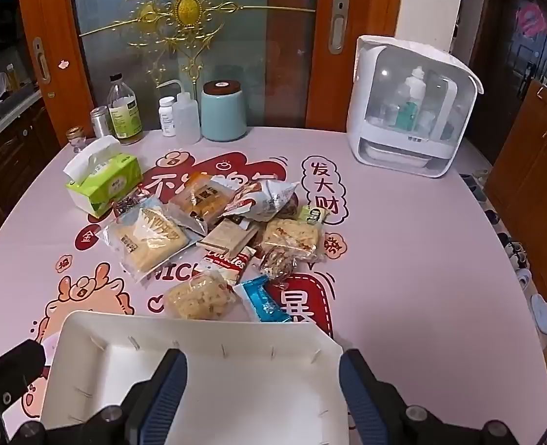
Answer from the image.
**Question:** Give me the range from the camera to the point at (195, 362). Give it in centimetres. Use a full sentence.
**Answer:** The estimated depth of the point at (195, 362) from the camera is 33.2 cm.

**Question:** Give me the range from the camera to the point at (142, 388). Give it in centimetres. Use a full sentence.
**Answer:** The estimated depth of the point at (142, 388) from the camera is 8.4 cm.

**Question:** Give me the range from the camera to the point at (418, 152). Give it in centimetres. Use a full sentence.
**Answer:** The estimated depth of the point at (418, 152) from the camera is 60.1 cm.

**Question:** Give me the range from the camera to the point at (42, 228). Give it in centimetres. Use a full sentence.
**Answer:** The estimated depth of the point at (42, 228) from the camera is 49.4 cm.

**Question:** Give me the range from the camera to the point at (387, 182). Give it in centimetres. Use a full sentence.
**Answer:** The estimated depth of the point at (387, 182) from the camera is 63.0 cm.

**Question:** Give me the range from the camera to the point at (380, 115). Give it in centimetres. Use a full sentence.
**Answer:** The estimated depth of the point at (380, 115) from the camera is 58.5 cm.

